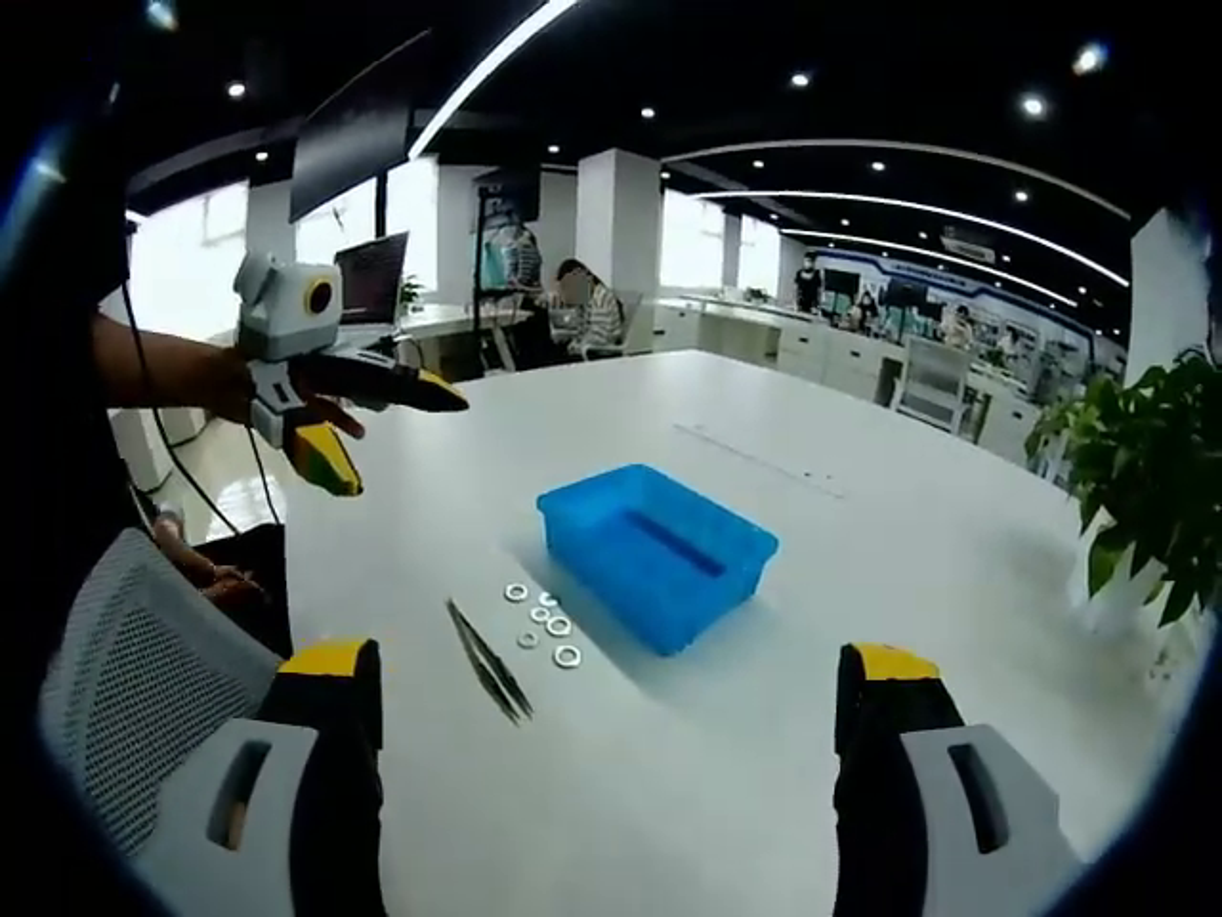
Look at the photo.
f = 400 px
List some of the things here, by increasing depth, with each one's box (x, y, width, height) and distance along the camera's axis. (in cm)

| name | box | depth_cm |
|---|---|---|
| metal tweezers | [445, 598, 88, 126] | 23.2 |
| metal washer | [552, 644, 30, 25] | 25.2 |
| blue plastic tray | [537, 464, 242, 191] | 34.6 |
| computer monitor | [334, 233, 73, 92] | 77.3 |
| white office chair | [894, 336, 78, 100] | 180.6 |
| white office chair | [580, 294, 63, 67] | 234.9 |
| green potted plant | [397, 275, 27, 38] | 267.7 |
| computer monitor | [882, 279, 46, 29] | 366.4 |
| computer monitor | [823, 269, 38, 31] | 381.2 |

